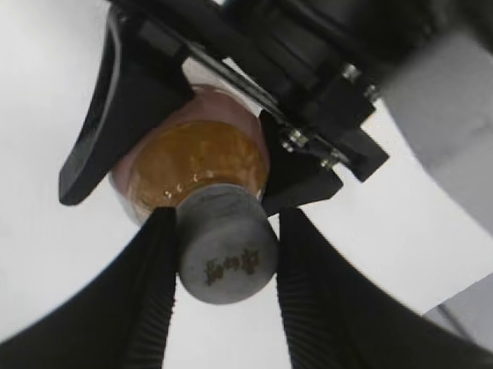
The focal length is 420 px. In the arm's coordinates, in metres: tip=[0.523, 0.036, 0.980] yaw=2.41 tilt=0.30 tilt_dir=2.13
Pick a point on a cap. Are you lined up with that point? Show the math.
Cap: at (227, 246)
Where the gripper would land: (229, 240)
Error right in the image ≈ -0.005 m
Error up in the image ≈ 0.010 m
Image right, in the arm's axes = (cos(yaw), sin(yaw)) = (cos(2.41), sin(2.41)) = (-0.744, 0.668)
Image up, in the arm's axes = (-sin(yaw), cos(yaw)) = (-0.668, -0.744)
Move = error right × image right + error up × image up = -0.005 × (-0.744, 0.668) + 0.010 × (-0.668, -0.744) = (-0.003, -0.011) m
Goal = tip + move = (0.523, 0.036) + (-0.003, -0.011) = (0.520, 0.025) m
Length of the move = √((-0.003)² + (-0.011)²) = 0.011 m
Lined up (within 0.02 m)? 0.011 < 0.02, so yes
